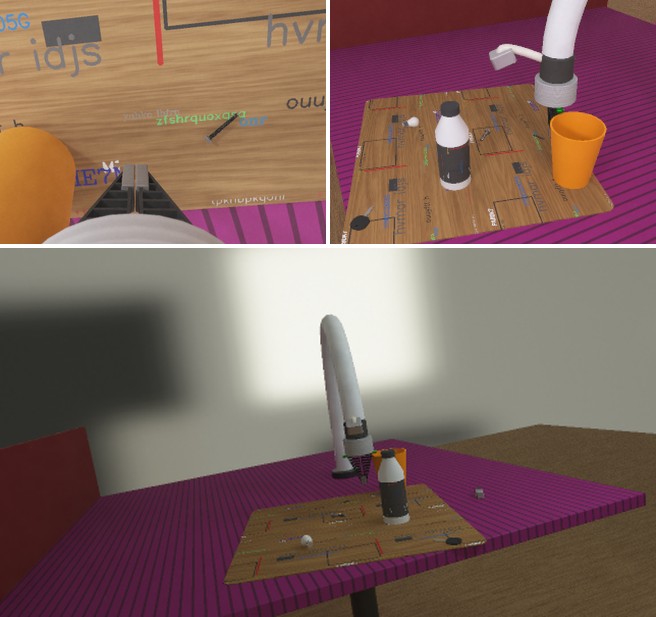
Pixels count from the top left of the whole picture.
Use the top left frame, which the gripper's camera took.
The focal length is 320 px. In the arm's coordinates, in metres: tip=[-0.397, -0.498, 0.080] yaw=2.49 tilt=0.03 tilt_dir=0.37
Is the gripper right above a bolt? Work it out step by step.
Bolt: pixel (221, 128)
Where the gripper would land: (136, 145)
Offset right in the picture ≈ 0.054 m
Offset up in the picture ≈ 0.015 m
Picture right, in the arm's axes = (cos(yaw), sin(yaw)) = (cos(2.49), sin(2.49)) = (-0.795, 0.606)
Picture up, in the arm's axes = (-sin(yaw), cos(yaw)) = (-0.606, -0.795)
Move = offset right * picture right + offset up * picture up = 0.054 * (-0.795, 0.606) + 0.015 * (-0.606, -0.795) = (-0.052, 0.021) m
Goal = tip + move = (-0.397, -0.498) + (-0.052, 0.021) = (-0.449, -0.477) m
Distance to move = sqrt((-0.052)^2 + 0.021^2) = 0.056 m
Lined up (within 0.02 m)? 0.056 >= 0.02, so no
